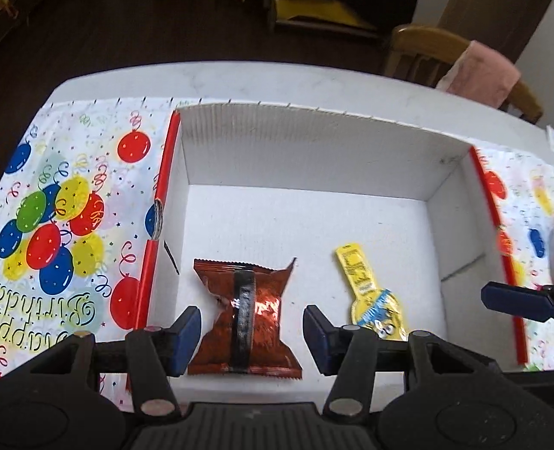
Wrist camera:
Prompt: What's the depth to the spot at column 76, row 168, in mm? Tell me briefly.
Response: It's about 320 millimeters away.

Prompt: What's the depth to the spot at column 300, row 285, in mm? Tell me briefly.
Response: It's about 292 millimeters away.

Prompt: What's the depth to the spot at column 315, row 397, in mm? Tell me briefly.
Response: It's about 246 millimeters away.

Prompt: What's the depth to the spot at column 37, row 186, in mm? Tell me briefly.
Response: It's about 301 millimeters away.

